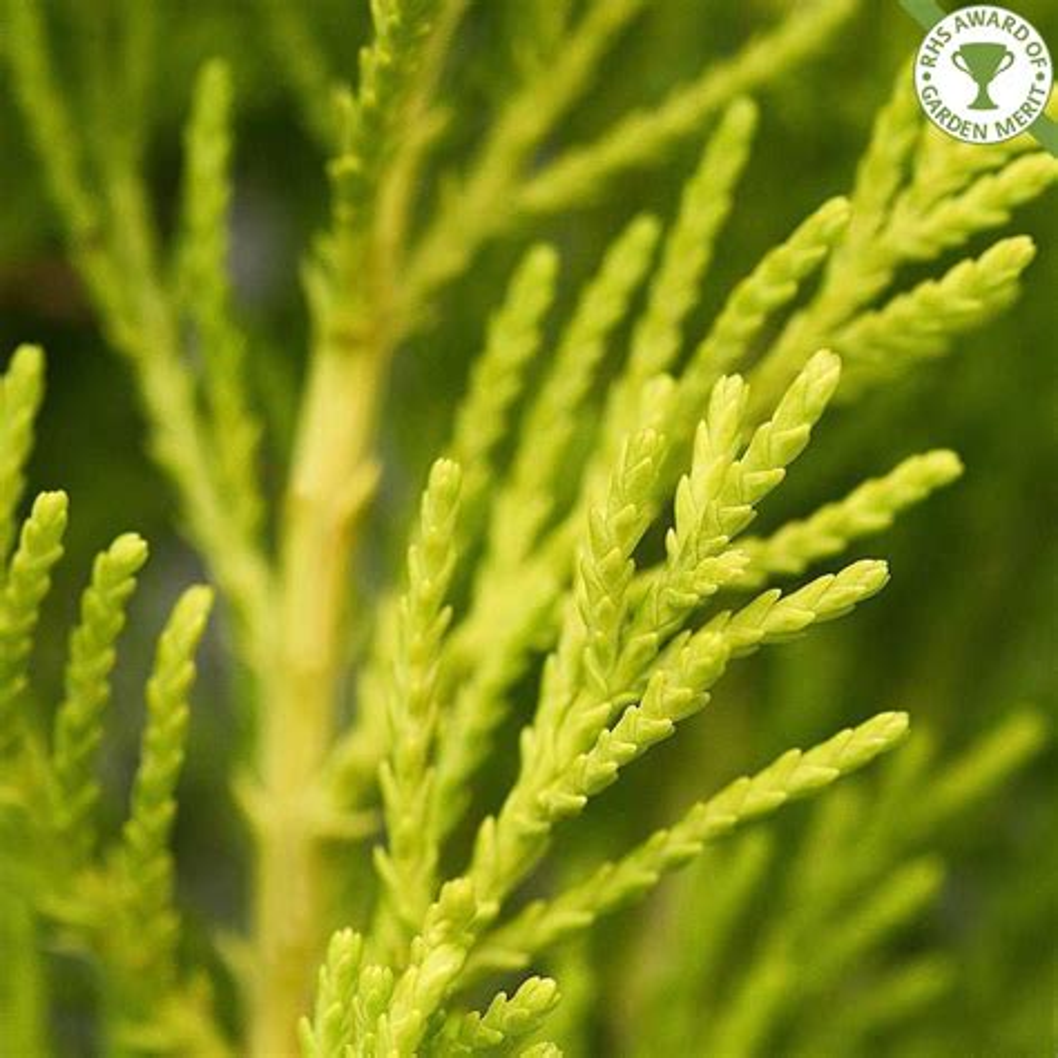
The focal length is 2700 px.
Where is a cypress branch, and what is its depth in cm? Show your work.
Location: (90, 690)
Endpoints: (74, 860), (119, 536)
Span in pixels = sqrt((119 - 74)**2 + (860 - 536)**2) = 327 px
Actual span ~ 1.2 cm
Depth = focal length * actual span / span in pixels = 2700 * 1.2 / 327 = 9.9 cm
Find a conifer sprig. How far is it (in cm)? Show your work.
Location: (416, 706)
Endpoints: (393, 943), (438, 460)
Span in pixels = sqrt((438 - 393)**2 + (943 - 460)**2) = 485 px
Actual span ~ 1.7 cm
Depth = focal length * actual span / span in pixels = 2700 * 1.7 / 485 = 9.5 cm
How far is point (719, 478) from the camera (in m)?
0.088
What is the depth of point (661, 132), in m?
0.117
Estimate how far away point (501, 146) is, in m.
0.119
